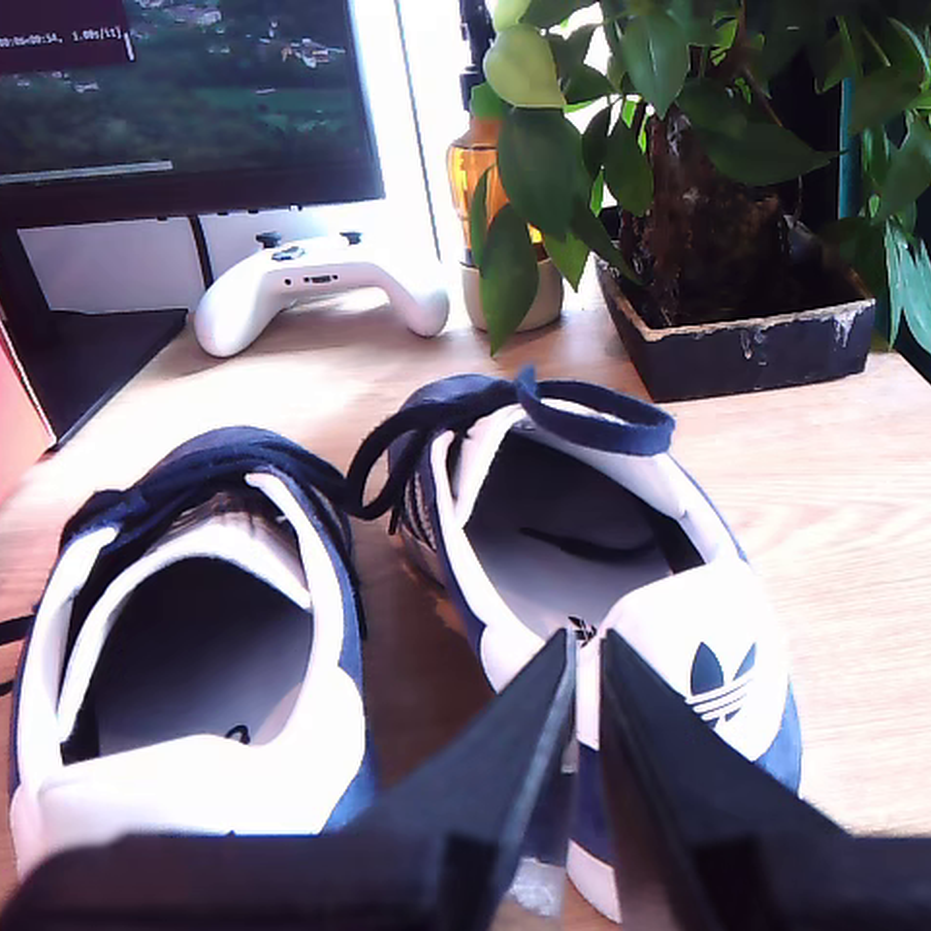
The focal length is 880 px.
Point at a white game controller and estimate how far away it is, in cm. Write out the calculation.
Location: (303, 270)
Opposite edges: (200, 299), (441, 276)
Span in the image = √((441 − 200)² + (299 − 276)²) = 242 px
Actual span ≈ 15.0 cm
Distance = focal length × actual span / span in the image = 880 × 15.0 / 242 = 54.5 cm
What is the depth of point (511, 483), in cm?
26.2
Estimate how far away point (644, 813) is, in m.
0.09
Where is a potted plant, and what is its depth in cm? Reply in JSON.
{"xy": [712, 262], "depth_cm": 49.9}
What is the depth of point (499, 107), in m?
0.43
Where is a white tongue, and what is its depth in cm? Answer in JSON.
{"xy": [235, 532], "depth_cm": 24.5}
